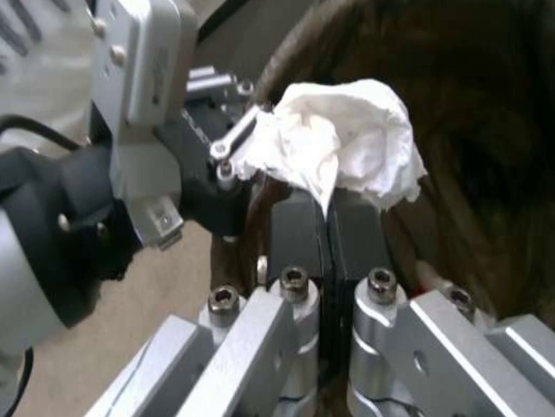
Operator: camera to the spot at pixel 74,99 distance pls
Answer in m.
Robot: 0.701
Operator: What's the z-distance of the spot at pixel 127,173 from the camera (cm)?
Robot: 20.1
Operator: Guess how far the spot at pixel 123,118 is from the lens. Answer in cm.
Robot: 19.0
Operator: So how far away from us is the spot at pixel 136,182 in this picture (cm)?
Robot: 20.5
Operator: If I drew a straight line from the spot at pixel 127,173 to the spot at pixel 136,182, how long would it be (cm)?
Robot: 0.6
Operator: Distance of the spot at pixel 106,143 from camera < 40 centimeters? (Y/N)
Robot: Y
